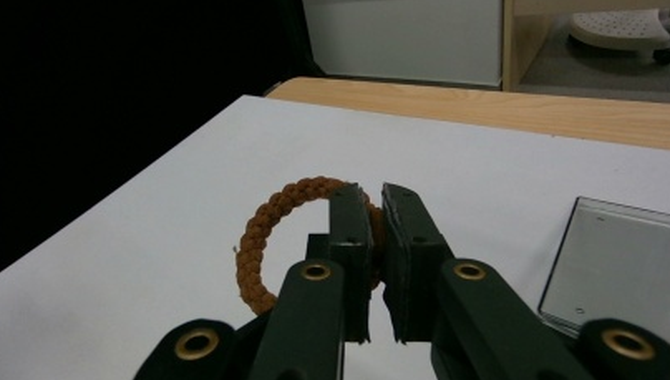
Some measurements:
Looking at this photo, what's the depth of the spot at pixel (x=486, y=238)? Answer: 237 mm.
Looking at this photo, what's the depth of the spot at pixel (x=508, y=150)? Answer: 295 mm.
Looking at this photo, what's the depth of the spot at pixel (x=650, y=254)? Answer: 199 mm.
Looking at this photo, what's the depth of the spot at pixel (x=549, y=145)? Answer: 287 mm.
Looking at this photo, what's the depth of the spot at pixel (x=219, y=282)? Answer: 271 mm.
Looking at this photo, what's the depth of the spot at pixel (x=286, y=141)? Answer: 399 mm.
